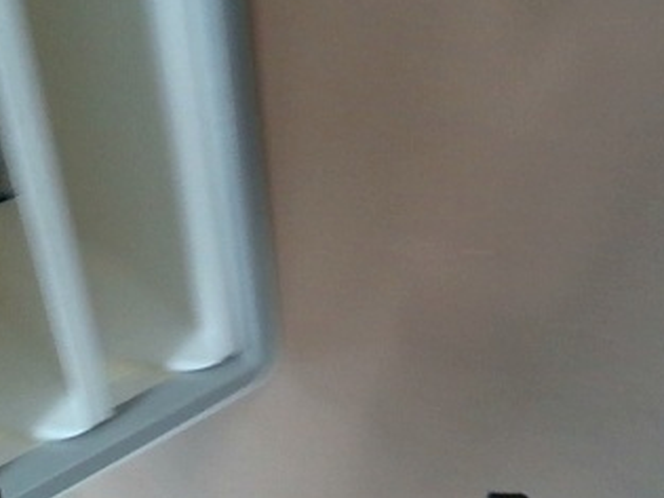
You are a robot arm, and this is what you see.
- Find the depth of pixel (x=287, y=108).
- Approximately 12.1 in.
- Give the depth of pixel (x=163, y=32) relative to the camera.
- It's 12.4 in away.
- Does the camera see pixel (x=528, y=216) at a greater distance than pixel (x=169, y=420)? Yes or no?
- no
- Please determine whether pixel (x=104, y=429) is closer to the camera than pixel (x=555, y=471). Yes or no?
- no
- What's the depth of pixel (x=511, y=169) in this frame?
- About 9.1 in.
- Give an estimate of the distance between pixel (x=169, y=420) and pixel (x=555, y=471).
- That's roughly 6.5 in.
